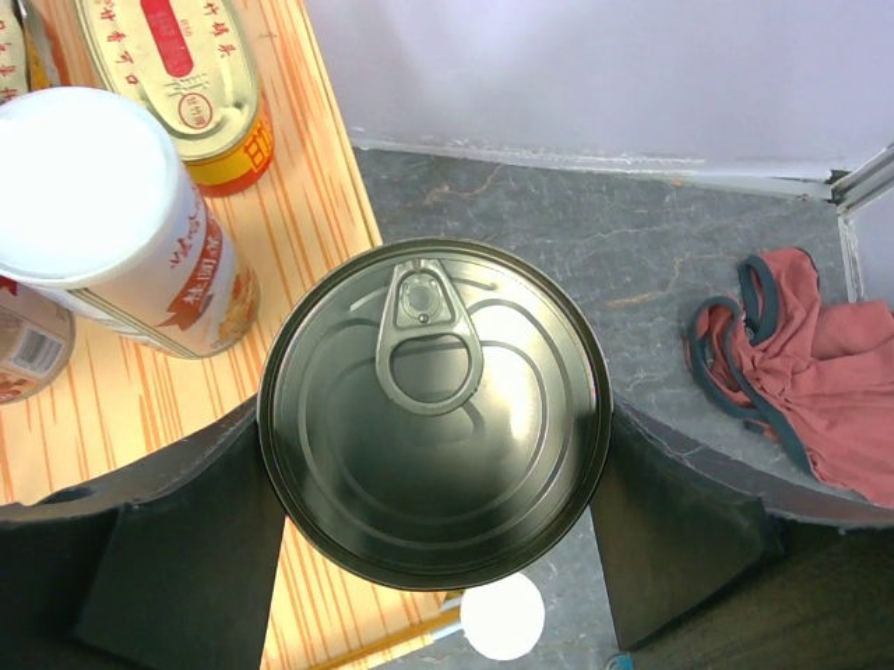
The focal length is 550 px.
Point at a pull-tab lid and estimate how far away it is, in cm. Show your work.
Position in the image: (436, 401)
Opposite edges: (259, 414), (609, 414)
Apparent span = 609 - 259 = 350 px
Actual span ≈ 7.4 cm
Distance = focal length · actual span / apparent span = 550 · 7.4 / 350 = 11.6 cm
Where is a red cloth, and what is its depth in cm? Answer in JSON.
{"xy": [812, 380], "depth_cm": 56.5}
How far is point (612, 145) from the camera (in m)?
0.632
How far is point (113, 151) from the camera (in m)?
0.167
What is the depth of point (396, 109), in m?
0.585
